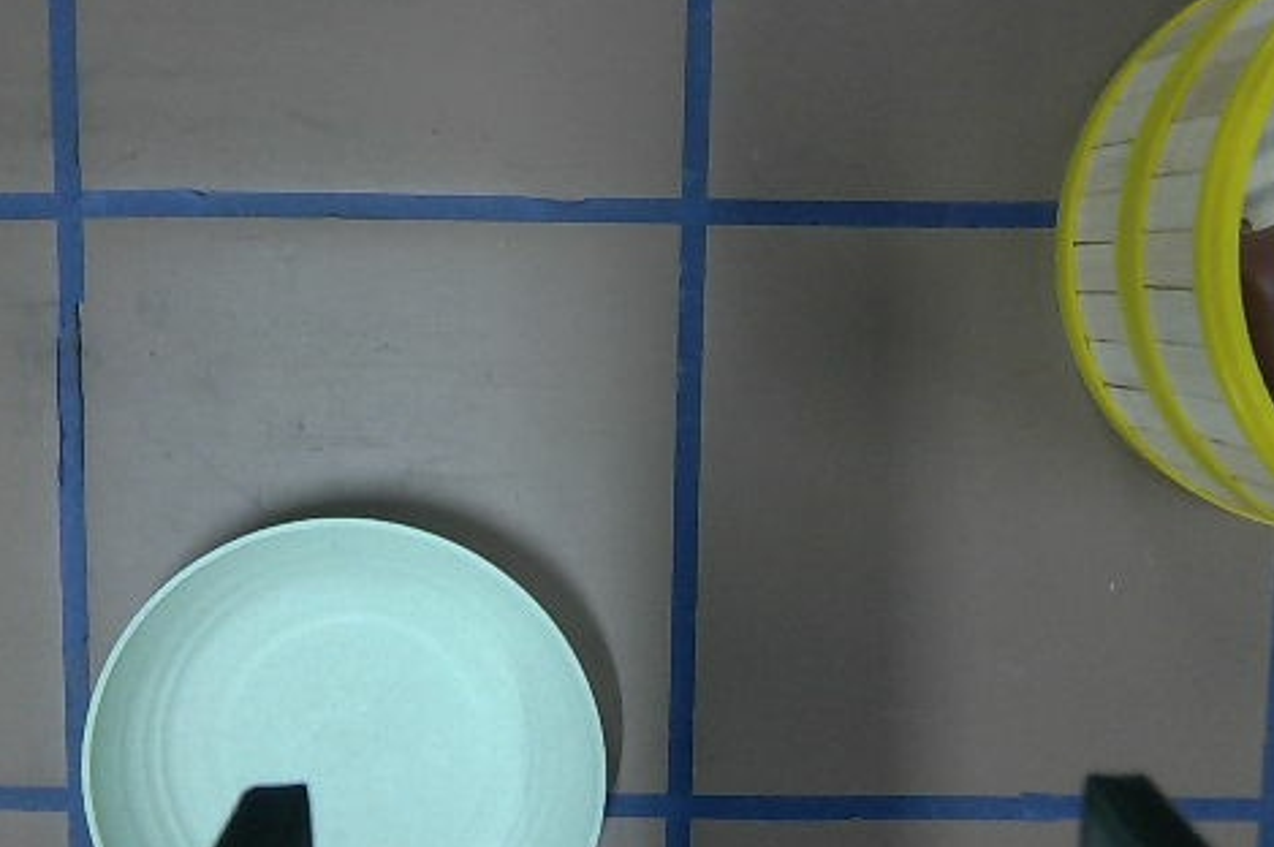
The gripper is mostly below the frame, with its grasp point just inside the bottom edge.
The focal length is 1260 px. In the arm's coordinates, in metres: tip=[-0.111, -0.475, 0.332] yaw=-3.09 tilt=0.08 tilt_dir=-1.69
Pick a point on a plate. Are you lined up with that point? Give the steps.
Plate: pixel (346, 747)
Going straight down, the gripper lands at: (619, 476)
Offset right in the picture ≈ -0.112 m
Offset up in the picture ≈ -0.106 m
Picture right, in the arm's axes = (cos(yaw), sin(yaw)) = (cos(-3.09), sin(-3.09)) = (-0.999, -0.052)
Picture up, in the arm's axes = (-sin(yaw), cos(yaw)) = (0.052, -0.999)
Move = offset right × picture right + offset up × picture up = -0.112 × (-0.999, -0.052) + (-0.106) × (0.052, -0.999) = (0.106, 0.112) m
Goal = tip + move = (-0.111, -0.475) + (0.106, 0.112) = (-0.005, -0.363) m
Length of the move = √(0.106² + 0.112²) = 0.154 m
Lined up (within 0.02 m)? 0.154 ≥ 0.02, so no
